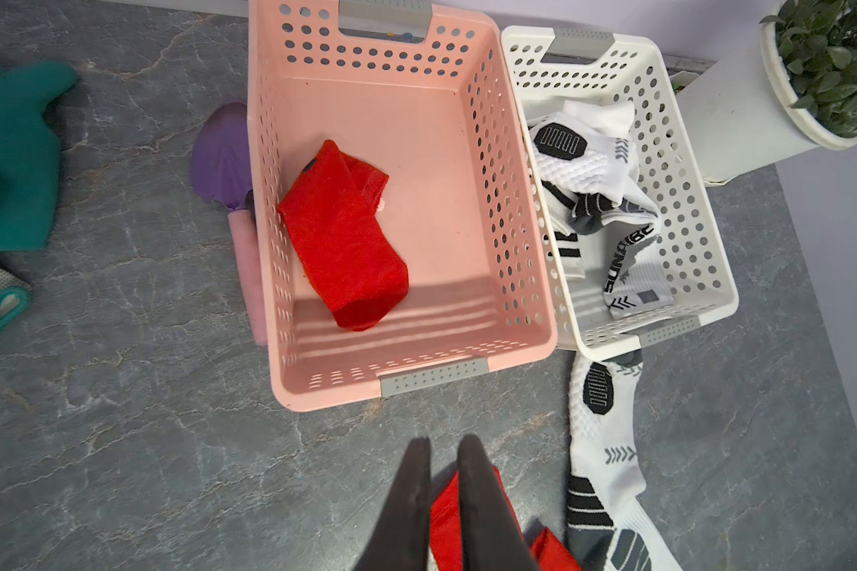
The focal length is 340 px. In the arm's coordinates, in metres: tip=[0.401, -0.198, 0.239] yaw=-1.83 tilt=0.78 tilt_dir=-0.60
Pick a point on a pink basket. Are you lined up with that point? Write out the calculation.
Pink basket: pixel (381, 74)
Where the gripper would land if lowered straight down: (370, 402)
Error right in the picture ≈ 0.006 m
Error up in the picture ≈ 0.291 m
Picture right, in the arm's axes = (cos(yaw), sin(yaw)) = (cos(-1.83), sin(-1.83)) = (-0.256, -0.967)
Picture up, in the arm's axes = (-sin(yaw), cos(yaw)) = (0.967, -0.256)
Move = error right · picture right + error up · picture up = 0.006 · (-0.256, -0.967) + 0.291 · (0.967, -0.256) = (0.280, -0.080) m
Target = tip + move = (0.401, -0.198) + (0.280, -0.080) = (0.681, -0.278) m
Distance to move = √(0.280² + (-0.080)²) = 0.291 m
Lined up (within 0.02 m)? 0.291 ≥ 0.02, so no
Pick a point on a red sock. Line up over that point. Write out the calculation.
Red sock: pixel (355, 268)
Where the gripper would land if lowered straight down: (370, 402)
Error right in the picture ≈ -0.010 m
Error up in the picture ≈ 0.097 m
Picture right, in the arm's axes = (cos(yaw), sin(yaw)) = (cos(-1.83), sin(-1.83)) = (-0.256, -0.967)
Picture up, in the arm's axes = (-sin(yaw), cos(yaw)) = (0.967, -0.256)
Move = error right · picture right + error up · picture up = -0.010 · (-0.256, -0.967) + 0.097 · (0.967, -0.256) = (0.096, -0.015) m
Target = tip + move = (0.401, -0.198) + (0.096, -0.015) = (0.497, -0.213) m
Distance to move = √(0.096² + (-0.015)²) = 0.097 m
Lined up before the move (within 0.02 m)? 0.097 ≥ 0.02, so no
